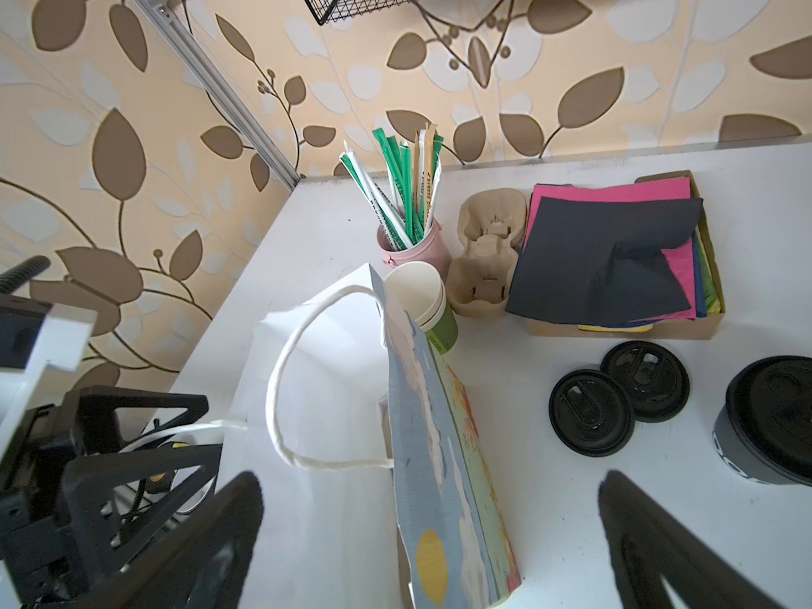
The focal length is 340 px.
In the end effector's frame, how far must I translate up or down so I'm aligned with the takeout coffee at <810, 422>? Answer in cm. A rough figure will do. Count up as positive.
-10
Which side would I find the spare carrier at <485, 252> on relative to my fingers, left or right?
right
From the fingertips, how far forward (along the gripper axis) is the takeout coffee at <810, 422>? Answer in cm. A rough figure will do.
11
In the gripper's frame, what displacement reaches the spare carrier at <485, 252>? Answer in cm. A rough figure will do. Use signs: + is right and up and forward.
[9, -8, 41]
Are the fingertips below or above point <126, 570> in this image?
Above.
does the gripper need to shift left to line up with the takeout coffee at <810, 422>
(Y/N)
N.
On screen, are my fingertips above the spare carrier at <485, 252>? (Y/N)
N.
